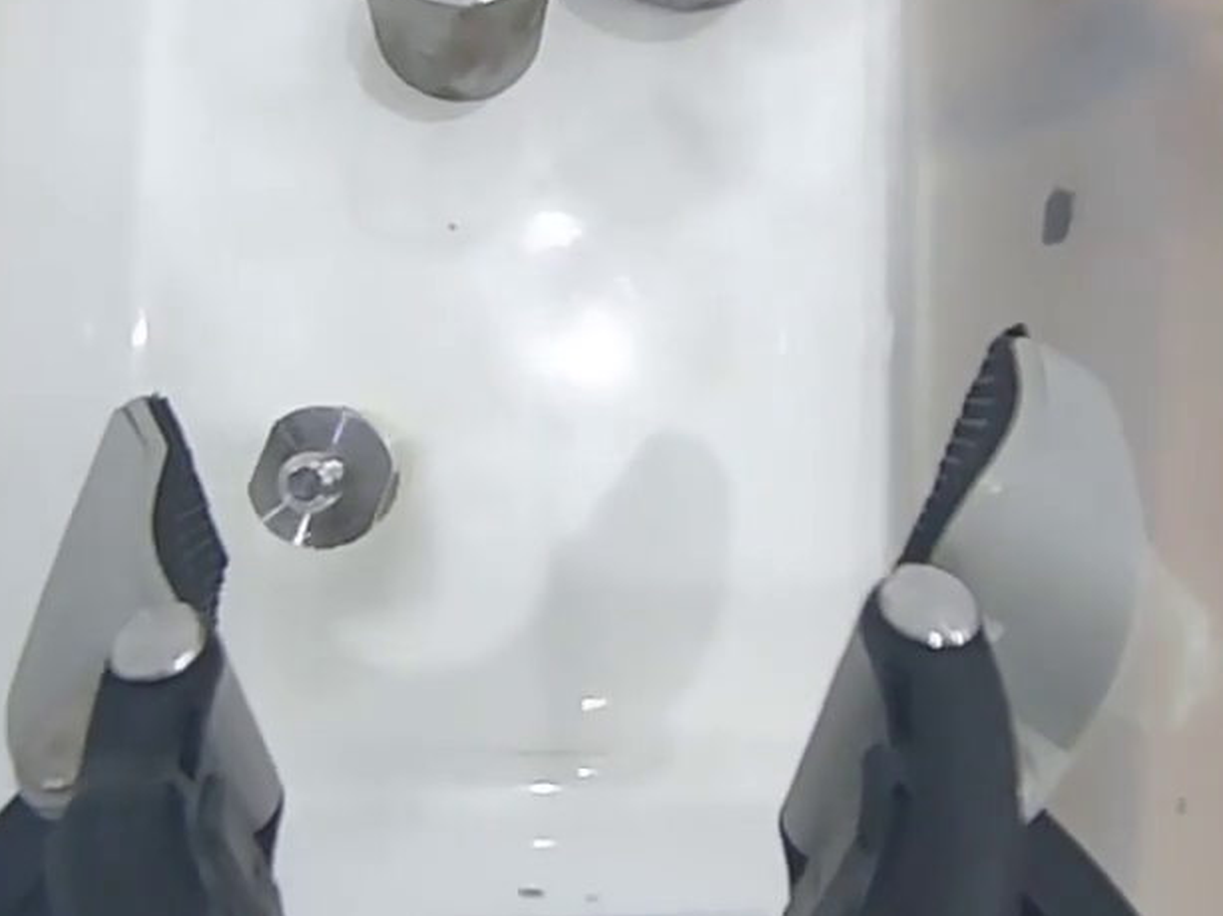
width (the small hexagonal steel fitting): 2.4 cm.
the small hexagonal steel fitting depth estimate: 16.3 cm.
